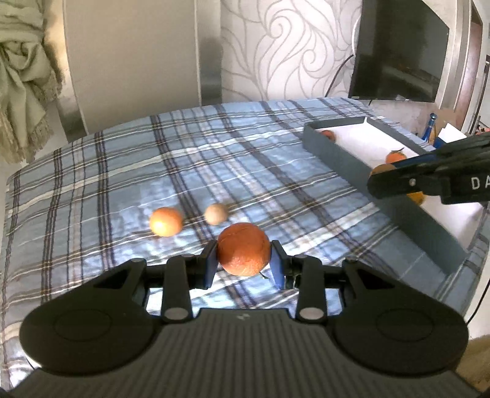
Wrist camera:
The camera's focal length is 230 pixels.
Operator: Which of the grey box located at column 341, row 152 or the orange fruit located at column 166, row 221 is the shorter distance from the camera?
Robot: The orange fruit.
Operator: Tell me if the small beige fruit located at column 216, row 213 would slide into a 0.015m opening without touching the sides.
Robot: No.
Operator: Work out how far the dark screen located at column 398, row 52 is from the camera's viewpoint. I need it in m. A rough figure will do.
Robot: 0.63m.
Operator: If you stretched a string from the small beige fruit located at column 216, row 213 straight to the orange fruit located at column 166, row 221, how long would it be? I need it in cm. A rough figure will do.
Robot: 5cm.
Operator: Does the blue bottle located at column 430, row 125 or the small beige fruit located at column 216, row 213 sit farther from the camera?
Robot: The blue bottle.
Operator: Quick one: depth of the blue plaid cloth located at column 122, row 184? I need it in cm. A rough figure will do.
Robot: 29cm.
